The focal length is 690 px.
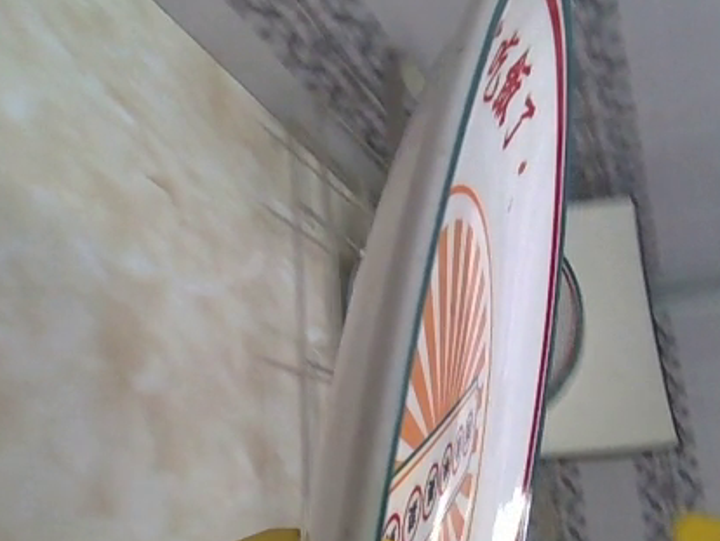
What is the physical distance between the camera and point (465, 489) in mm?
173

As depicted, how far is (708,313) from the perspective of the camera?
85.3cm

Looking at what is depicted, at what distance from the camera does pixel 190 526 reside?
0.33 m

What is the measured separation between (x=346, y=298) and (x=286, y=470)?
181 mm

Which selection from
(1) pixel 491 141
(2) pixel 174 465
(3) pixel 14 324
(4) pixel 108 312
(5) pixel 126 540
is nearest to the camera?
(1) pixel 491 141

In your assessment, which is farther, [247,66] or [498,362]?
[247,66]

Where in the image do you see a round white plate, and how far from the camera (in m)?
(463, 331), 0.156 m

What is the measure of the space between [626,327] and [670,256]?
281 mm

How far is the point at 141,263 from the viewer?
34.2 centimetres

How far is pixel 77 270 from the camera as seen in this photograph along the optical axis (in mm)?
301

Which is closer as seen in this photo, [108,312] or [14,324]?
[14,324]

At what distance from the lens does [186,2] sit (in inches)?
15.87

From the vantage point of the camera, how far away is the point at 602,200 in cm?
62.2

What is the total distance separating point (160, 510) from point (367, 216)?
15.04 inches

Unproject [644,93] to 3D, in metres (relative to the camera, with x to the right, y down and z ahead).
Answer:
(0.207, -0.129, 0.522)

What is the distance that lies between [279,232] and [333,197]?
0.358ft

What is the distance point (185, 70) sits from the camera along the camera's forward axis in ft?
1.36

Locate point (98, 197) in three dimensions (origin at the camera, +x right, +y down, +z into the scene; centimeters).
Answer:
(-12.5, -3.5, 32.3)
